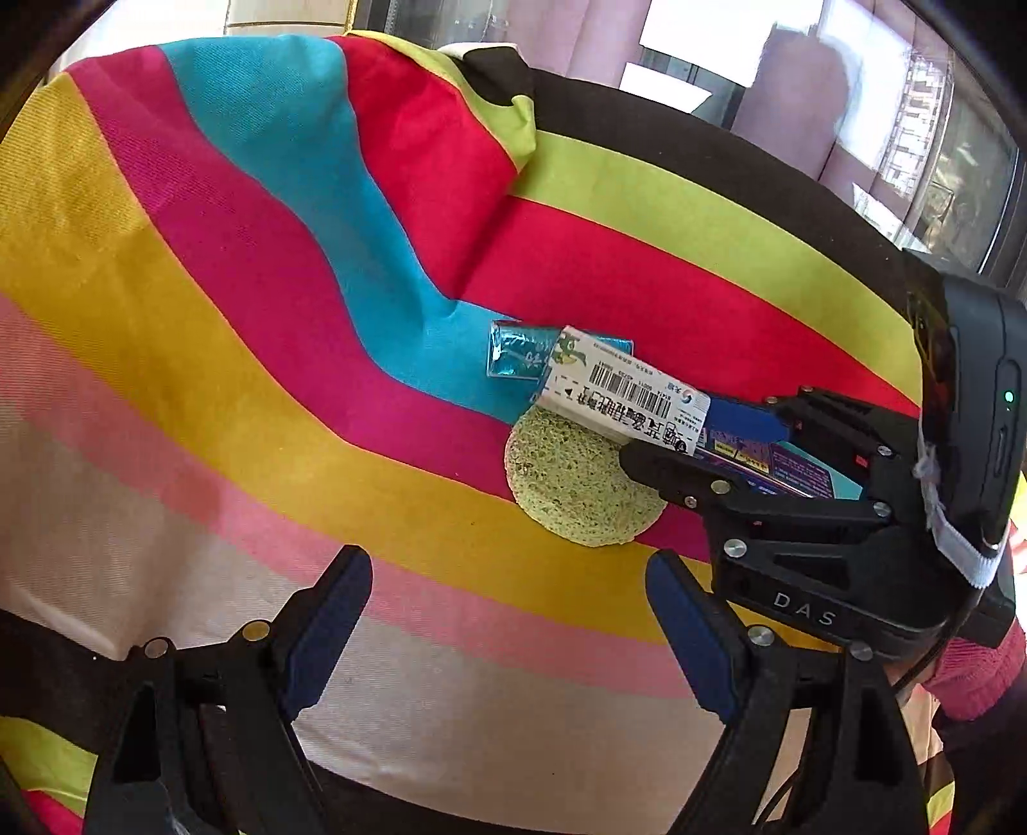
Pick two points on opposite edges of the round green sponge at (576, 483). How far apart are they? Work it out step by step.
Physical size: about 7.2 cm
Edges: (505, 448), (654, 522)
Size in the image = sqrt((654 - 505)^2 + (522 - 448)^2) = 166 px
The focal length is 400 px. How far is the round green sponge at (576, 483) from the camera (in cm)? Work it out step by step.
Depth = focal length * physical size / size in the image = 400 * 7.2 / 166 = 17.3 cm
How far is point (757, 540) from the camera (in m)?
0.097
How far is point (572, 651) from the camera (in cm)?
13.0
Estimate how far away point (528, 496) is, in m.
0.161
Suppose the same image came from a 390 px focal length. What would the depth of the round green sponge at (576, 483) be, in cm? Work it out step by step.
Depth = focal length * physical size / size in the image = 390 * 7.2 / 166 = 16.9 cm
